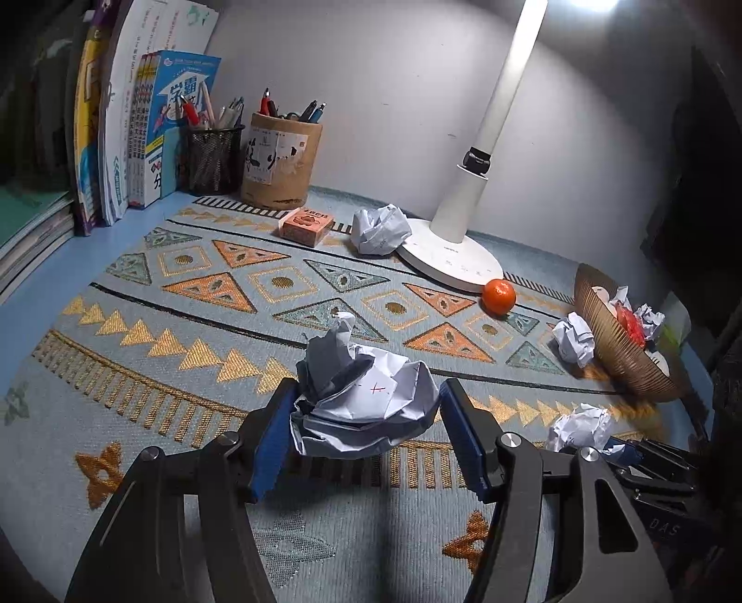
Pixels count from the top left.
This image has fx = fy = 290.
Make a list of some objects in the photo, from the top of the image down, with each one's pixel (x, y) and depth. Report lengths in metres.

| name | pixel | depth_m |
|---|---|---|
| pen | [191, 114] | 0.258 |
| brown cardboard pen holder | [280, 154] | 0.291 |
| black mesh pen holder | [214, 166] | 0.315 |
| small orange box | [307, 227] | 0.277 |
| white desk lamp | [440, 248] | 0.335 |
| small orange fruit | [499, 297] | 0.273 |

